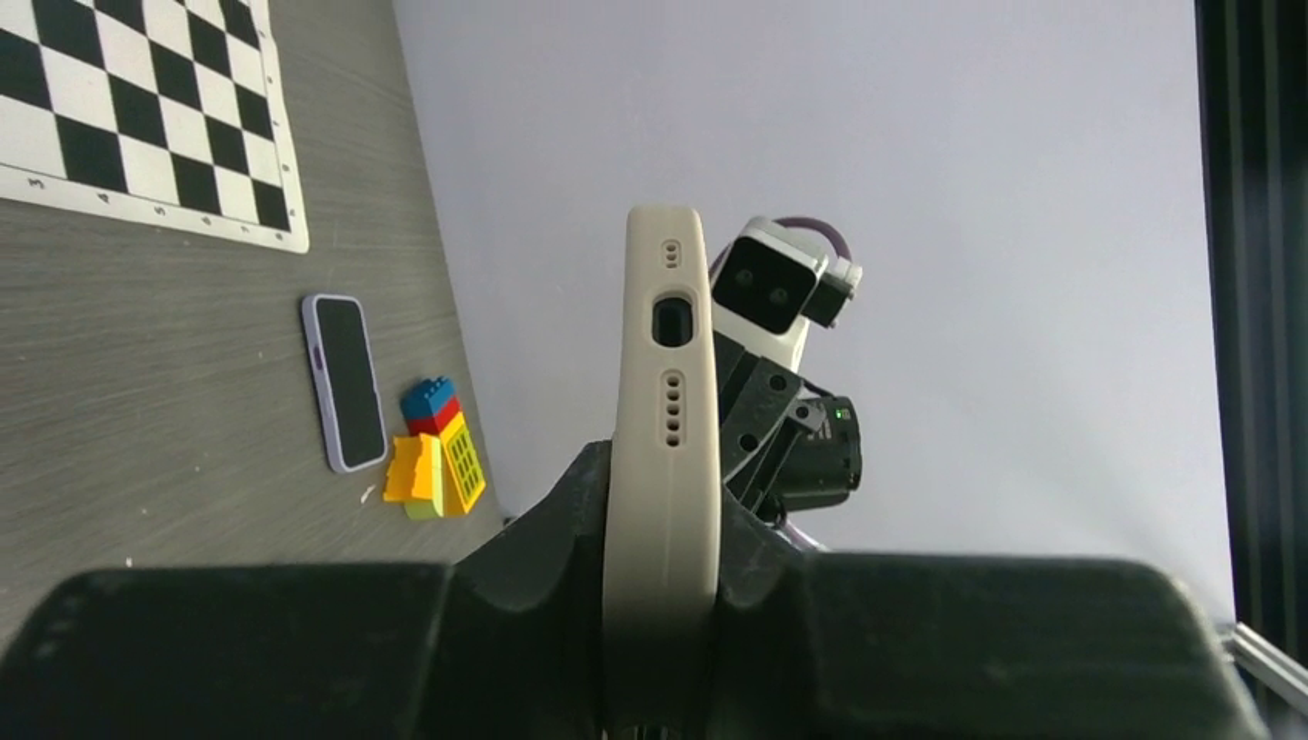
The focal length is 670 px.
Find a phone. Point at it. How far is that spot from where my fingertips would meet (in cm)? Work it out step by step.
Where the fingertips would meet: at (639, 454), depth ~ 14.9 cm
Phone: at (357, 440), depth ~ 57.8 cm
Forward = object depth - fingertip depth = 57.8 - 14.9 = 42.9 cm
Right of the fingertips ~ -25.5 cm
Down from the fingertips ~ 4.1 cm
Distance = sqrt(forward**2 + right**2 + down**2) = sqrt(42.9**2 + (-25.5)**2 + 4.1**2) = 50.1 cm
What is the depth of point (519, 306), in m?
0.881
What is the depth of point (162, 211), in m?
0.423
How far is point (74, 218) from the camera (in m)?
0.366
